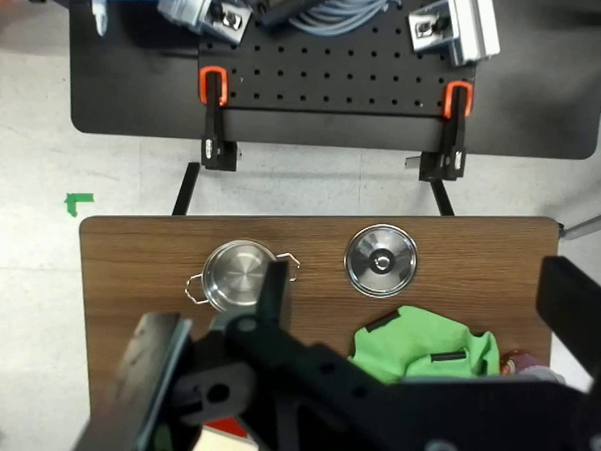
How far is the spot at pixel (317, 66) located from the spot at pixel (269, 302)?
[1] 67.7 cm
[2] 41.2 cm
2

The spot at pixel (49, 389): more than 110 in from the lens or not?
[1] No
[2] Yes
1

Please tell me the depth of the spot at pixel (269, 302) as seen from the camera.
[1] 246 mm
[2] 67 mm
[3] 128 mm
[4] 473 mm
3

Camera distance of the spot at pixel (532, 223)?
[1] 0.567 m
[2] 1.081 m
1

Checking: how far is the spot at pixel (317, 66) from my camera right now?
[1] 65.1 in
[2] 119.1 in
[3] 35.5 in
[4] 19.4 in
4

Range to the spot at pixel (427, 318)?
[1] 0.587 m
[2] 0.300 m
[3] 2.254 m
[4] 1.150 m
1

